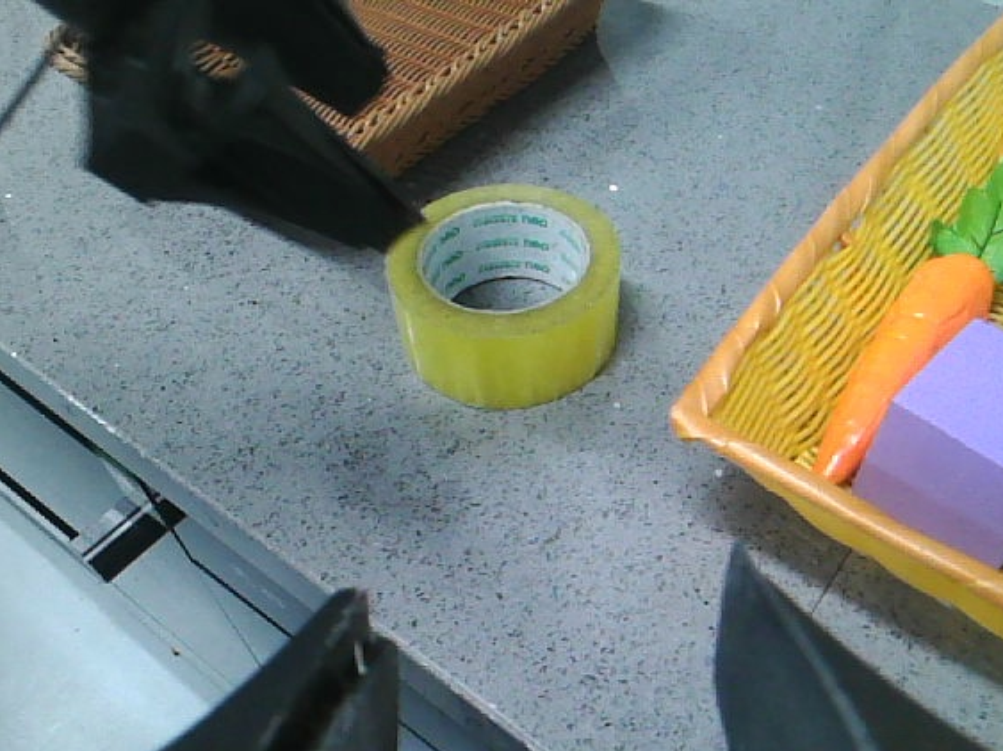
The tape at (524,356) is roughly 10.2 cm across.
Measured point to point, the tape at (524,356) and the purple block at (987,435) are 18.3 cm apart.
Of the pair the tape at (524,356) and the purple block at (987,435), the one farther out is the tape.
